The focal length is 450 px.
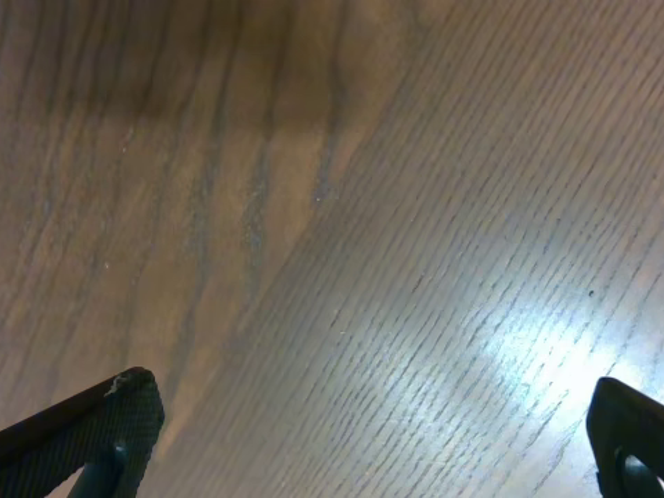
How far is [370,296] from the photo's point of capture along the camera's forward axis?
7.49 inches

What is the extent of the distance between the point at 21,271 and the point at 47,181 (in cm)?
4.0

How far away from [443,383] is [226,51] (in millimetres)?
164

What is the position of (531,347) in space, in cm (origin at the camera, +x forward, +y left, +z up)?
(19.3, -8.9, -4.4)

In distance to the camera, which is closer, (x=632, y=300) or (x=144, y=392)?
(x=144, y=392)

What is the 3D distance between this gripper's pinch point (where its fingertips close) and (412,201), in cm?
10.3

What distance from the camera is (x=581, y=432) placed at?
0.204 metres

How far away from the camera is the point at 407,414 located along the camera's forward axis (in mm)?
204

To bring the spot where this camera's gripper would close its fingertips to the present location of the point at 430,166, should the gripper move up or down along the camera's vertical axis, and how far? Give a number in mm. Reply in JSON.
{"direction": "up", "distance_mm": 67}

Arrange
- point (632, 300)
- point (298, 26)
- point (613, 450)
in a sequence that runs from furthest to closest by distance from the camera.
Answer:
point (632, 300) > point (298, 26) > point (613, 450)

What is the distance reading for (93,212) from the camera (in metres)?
0.185

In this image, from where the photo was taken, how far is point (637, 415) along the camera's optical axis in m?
0.073

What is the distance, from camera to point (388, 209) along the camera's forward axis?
18.0cm

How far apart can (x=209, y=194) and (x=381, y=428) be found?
0.423 feet

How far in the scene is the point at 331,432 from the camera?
208 mm

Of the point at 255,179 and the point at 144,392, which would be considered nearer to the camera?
the point at 144,392

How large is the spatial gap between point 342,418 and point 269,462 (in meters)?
0.042

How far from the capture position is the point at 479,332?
192 millimetres

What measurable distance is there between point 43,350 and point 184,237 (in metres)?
0.082

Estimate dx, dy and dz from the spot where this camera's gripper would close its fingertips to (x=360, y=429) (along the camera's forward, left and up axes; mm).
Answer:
(113, -6, -49)

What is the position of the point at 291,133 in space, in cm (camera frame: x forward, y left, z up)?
(17.4, 1.5, 4.4)

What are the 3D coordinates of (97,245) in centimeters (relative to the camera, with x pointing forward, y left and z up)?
(18.9, 9.4, 0.1)

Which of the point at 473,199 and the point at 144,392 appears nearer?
the point at 144,392

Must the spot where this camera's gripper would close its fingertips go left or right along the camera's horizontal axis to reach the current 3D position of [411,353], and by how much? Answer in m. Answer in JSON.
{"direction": "right", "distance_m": 0.028}

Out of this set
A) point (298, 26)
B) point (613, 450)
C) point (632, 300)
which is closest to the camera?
point (613, 450)

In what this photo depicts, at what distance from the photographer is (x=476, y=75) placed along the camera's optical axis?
0.166 m

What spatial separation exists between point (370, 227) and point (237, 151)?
6.0cm
